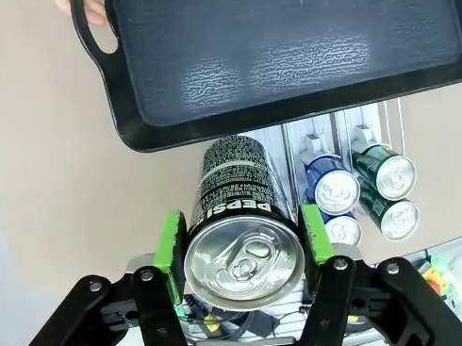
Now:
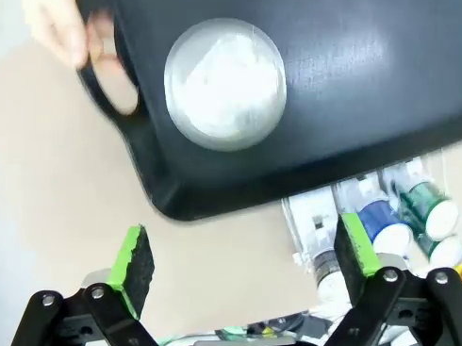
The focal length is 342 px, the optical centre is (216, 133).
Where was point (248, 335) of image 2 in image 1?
[188, 319]
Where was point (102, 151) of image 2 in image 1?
[72, 84]
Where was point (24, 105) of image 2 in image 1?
[13, 35]
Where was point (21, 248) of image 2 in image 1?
out of view
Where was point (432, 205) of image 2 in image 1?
[385, 160]
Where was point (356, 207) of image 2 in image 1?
[306, 159]
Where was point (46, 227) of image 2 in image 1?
[6, 158]
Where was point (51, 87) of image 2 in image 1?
[40, 20]
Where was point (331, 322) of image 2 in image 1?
[279, 322]
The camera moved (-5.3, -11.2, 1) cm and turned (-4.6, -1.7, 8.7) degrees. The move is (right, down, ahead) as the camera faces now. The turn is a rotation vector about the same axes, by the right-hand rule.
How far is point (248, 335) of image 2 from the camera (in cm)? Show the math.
Match in image 1: (188, 319)
Lens distortion: too large to triangulate
Estimated depth ≈ 71.8 cm
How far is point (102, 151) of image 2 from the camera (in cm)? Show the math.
Match in image 1: (72, 84)
Lens distortion: too large to triangulate
Estimated depth ≈ 50.4 cm
